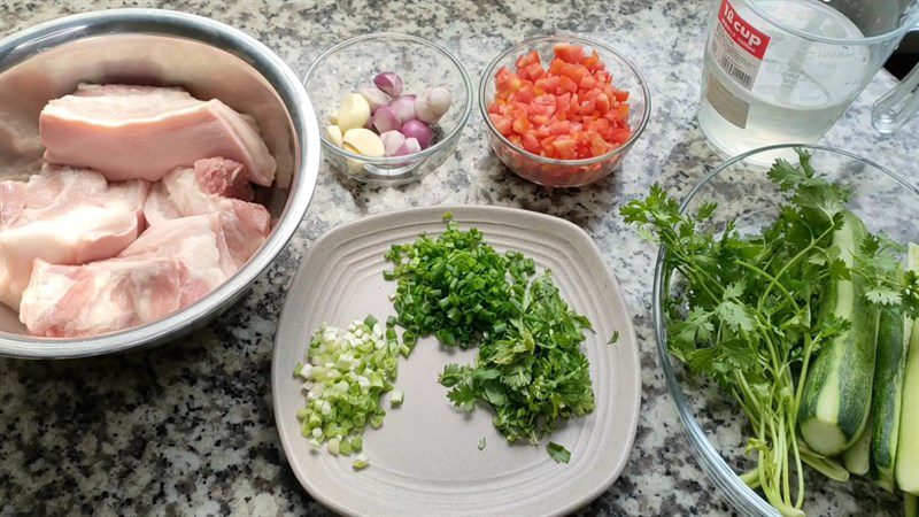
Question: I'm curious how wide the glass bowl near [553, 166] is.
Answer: approx. 104 mm

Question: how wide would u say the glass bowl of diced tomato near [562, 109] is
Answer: approx. 107 mm

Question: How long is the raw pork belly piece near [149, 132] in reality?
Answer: approx. 129 mm

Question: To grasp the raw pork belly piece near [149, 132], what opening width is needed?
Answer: approx. 53 mm

